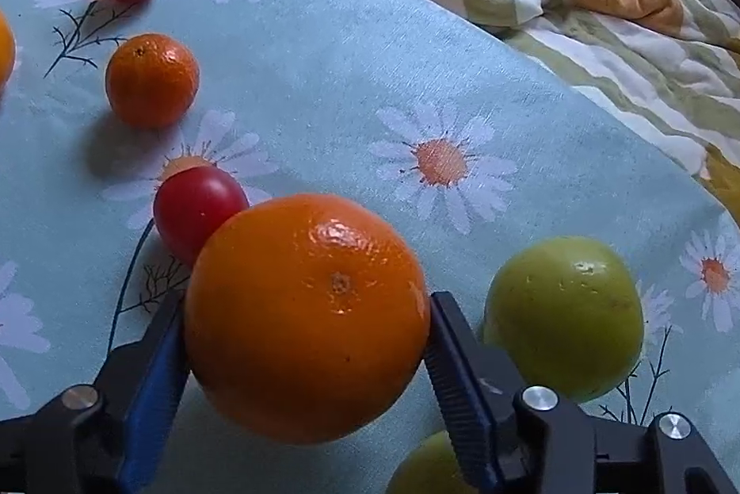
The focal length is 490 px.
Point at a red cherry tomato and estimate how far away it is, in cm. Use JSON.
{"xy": [196, 198], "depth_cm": 14.4}
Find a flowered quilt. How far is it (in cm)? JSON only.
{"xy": [667, 30], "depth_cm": 57.0}
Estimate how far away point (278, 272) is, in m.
0.10
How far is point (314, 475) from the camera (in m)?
0.12
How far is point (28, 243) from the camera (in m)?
0.15
